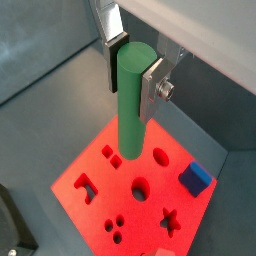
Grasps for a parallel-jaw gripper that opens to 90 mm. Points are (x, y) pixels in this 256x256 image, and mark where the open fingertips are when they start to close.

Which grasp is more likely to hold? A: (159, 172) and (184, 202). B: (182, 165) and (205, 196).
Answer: B

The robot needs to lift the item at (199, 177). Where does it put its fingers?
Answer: [[178, 167], [207, 195]]

